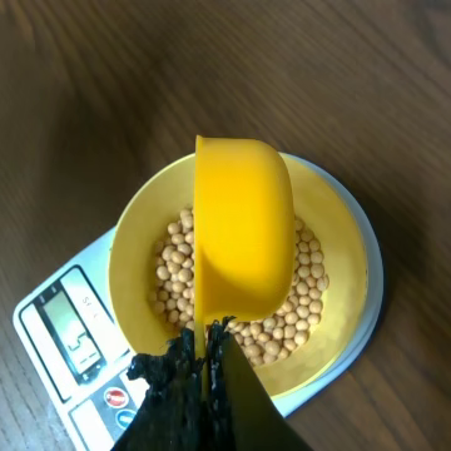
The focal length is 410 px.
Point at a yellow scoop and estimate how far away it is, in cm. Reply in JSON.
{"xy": [243, 193], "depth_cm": 11.7}
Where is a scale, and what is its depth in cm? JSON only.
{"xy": [72, 337], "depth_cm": 25.9}
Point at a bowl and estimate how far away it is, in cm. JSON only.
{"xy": [163, 196], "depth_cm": 21.7}
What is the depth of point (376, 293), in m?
0.221
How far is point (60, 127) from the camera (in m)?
0.334
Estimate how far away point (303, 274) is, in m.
0.215
